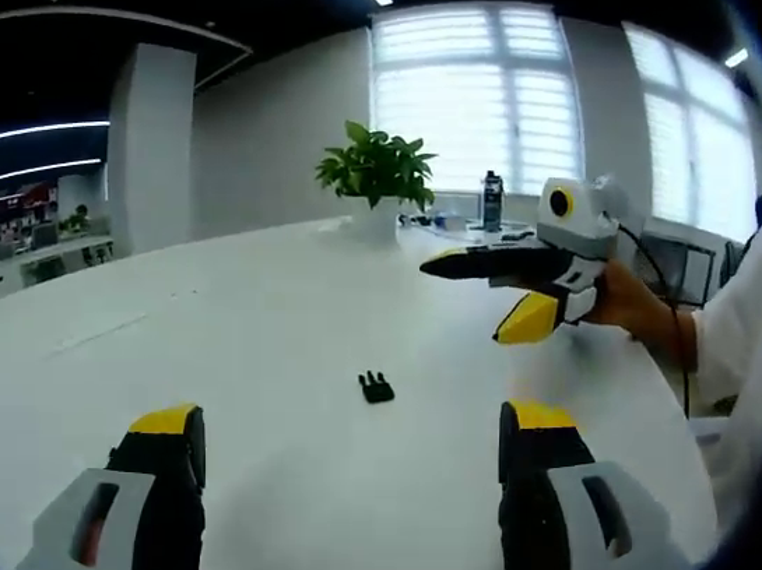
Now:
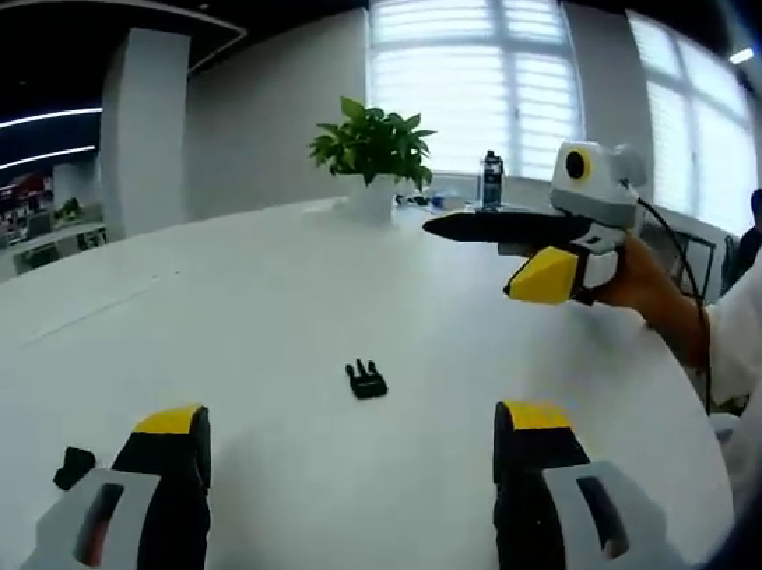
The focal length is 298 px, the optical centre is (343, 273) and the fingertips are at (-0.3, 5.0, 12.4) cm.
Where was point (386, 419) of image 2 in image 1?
[394, 423]
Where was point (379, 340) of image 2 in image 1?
[385, 352]
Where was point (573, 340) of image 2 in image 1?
[564, 353]
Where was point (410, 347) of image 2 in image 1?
[413, 360]
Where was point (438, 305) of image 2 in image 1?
[438, 322]
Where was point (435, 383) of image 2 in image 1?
[435, 390]
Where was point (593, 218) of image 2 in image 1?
[575, 252]
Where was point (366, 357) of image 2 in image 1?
[375, 368]
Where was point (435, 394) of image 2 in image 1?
[435, 400]
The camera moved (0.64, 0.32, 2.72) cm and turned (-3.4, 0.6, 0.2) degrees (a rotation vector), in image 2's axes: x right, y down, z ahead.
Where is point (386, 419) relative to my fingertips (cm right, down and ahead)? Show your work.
In image 1: (394, 423)
Lens distortion: too large to triangulate
Depth by eye ≈ 13.9 cm
Right of the camera ≈ 2.2 cm
Down from the camera ≈ 7.5 cm
Offset = (right, down, depth) - fingertips = (2.2, 7.5, 13.9) - (-0.3, 5.0, 12.4) = (2.5, 2.5, 1.5) cm
If I closed now, would that point be between the fingertips? no
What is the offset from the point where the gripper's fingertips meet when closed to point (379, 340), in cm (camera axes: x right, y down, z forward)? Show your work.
In image 1: (385, 352)
Lens distortion: small
Corrected for the turn = (385, 352) rotated by (3.4, -0.6, -0.2) degrees = (382, 333)
Parallax in y = 333 - 340 = -7 px, too small to triangulate
Depth by eye ≈ 21.4 cm
Right of the camera = (x - centre x) · depth / focal length = (379 - 343) · 21.4 / 298 = 2.6 cm
Down from the camera = (y - centre y) · depth / focal length = (340 - 273) · 21.4 / 298 = 4.8 cm
Offset = (right, down, depth) - fingertips = (2.6, 4.8, 21.4) - (-0.3, 5.0, 12.4) = (2.9, -0.2, 9.0) cm
If I closed now, would that point be between the fingertips? no
